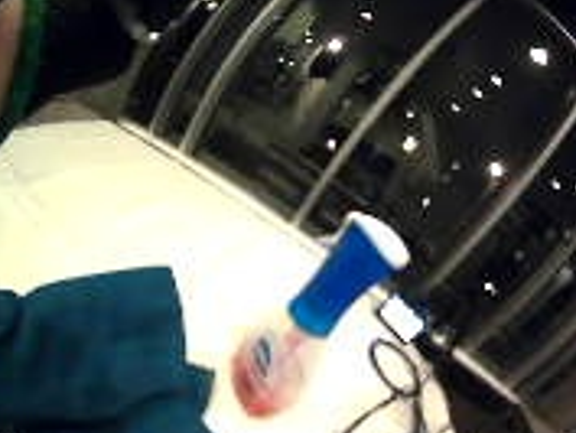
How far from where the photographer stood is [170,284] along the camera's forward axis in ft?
1.117

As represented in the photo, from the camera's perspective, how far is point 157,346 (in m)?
0.255

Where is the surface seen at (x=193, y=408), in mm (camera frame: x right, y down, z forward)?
(-104, 190, 214)

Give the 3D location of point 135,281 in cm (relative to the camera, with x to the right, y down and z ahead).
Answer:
(-20.4, 7.5, 31.0)

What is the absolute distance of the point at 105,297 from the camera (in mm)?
265

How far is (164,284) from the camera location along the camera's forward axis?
33.4cm

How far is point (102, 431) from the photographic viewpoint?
0.141 metres

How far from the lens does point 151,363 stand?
0.233m

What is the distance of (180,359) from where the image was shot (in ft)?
0.846

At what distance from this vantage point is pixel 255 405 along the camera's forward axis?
228 millimetres

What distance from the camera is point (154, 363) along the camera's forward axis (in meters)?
0.236
